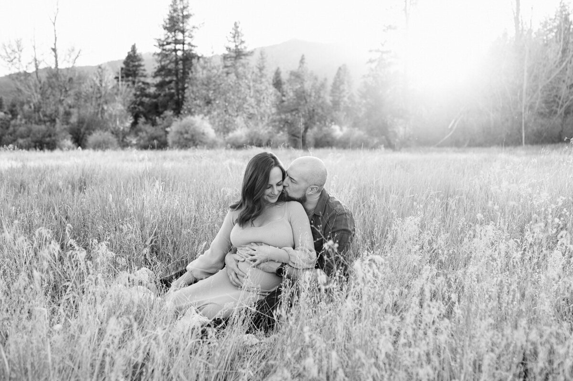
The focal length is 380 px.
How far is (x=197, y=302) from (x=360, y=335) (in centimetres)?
150

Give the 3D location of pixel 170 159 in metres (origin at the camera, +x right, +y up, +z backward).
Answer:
(-3.56, 0.96, -11.79)

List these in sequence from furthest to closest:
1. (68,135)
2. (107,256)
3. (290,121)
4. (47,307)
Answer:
(290,121), (68,135), (107,256), (47,307)

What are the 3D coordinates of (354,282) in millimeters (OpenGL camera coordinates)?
(403, -549, -2287)

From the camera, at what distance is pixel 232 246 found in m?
3.53

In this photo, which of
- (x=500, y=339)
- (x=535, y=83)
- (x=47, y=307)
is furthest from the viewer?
(x=535, y=83)

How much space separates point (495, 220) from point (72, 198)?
203 inches

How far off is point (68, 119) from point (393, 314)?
1186 inches

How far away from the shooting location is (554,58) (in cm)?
1880

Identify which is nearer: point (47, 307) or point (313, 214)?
point (47, 307)

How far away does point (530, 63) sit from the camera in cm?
1889

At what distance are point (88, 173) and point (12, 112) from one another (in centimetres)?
3293

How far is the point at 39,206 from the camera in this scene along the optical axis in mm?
4695

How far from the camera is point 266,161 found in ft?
10.3

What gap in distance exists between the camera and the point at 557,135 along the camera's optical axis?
20047 millimetres

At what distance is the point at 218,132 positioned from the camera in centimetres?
2766

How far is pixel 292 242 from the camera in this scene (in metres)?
3.26

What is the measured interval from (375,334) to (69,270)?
2231 millimetres

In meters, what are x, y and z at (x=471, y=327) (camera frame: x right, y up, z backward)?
(0.97, -0.72, -2.00)

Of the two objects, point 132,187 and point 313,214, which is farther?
point 132,187

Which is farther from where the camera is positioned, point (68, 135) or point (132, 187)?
point (68, 135)

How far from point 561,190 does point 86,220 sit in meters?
6.00

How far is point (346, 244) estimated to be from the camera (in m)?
3.38
